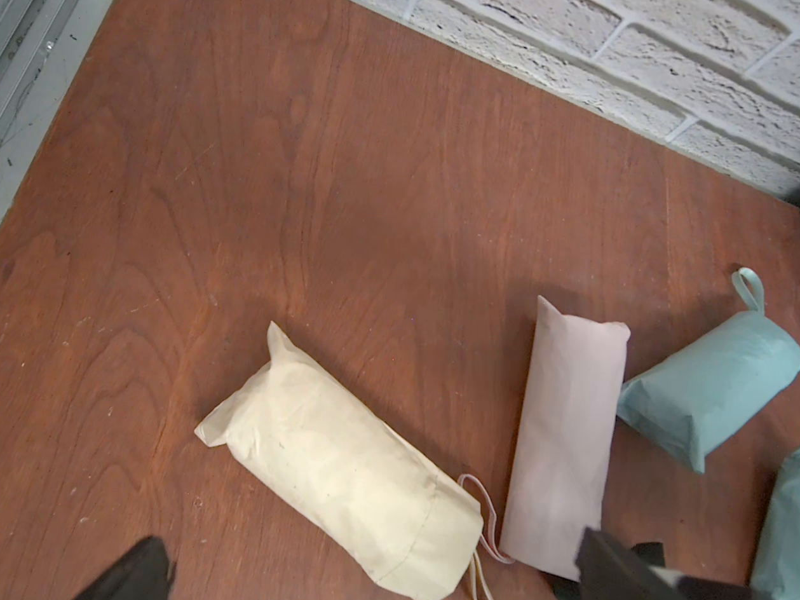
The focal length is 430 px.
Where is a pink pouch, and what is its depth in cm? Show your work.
Position in the image: (558, 478)
Opposite edges: (519, 432), (609, 446)
Apparent span = sqrt((609 - 519)**2 + (446 - 432)**2) = 91 px
Actual span ~ 6.0 cm
Distance from the camera = focal length * actual span / apparent span = 430 * 6.0 / 91 = 28.4 cm
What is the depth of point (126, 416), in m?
0.254
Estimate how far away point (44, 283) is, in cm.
26.0
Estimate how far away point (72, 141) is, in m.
0.286
